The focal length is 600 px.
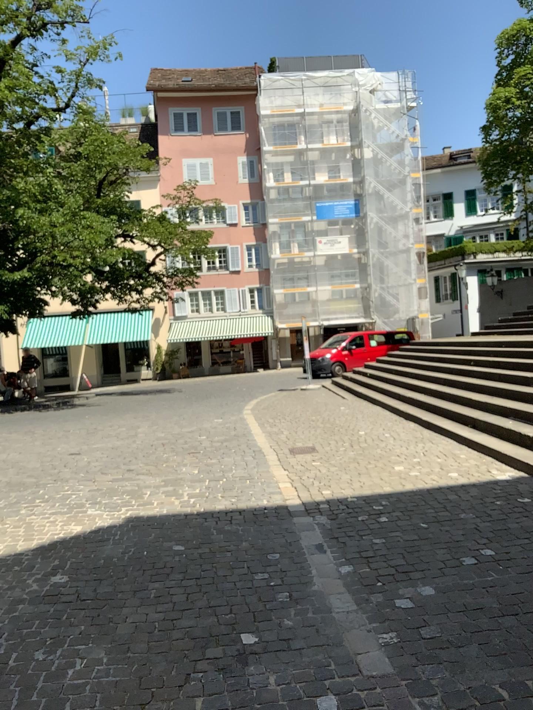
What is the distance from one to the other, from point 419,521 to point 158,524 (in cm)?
205

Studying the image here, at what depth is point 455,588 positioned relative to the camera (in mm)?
3332

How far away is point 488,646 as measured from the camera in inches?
107

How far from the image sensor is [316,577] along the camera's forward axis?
11.9ft

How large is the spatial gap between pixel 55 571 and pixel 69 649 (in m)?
1.05

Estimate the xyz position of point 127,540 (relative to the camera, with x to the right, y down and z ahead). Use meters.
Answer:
(-1.04, 1.40, 4.45)

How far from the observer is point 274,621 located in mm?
3117

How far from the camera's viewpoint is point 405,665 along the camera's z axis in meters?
2.62

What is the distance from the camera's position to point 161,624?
316 cm

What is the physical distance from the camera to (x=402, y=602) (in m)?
3.22

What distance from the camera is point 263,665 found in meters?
2.70

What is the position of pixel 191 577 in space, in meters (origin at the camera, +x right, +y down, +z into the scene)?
(-0.48, 1.41, 3.75)

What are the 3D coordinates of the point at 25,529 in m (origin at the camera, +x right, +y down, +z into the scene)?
(-1.94, 1.42, 4.78)

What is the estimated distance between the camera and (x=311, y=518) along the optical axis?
15.6 feet
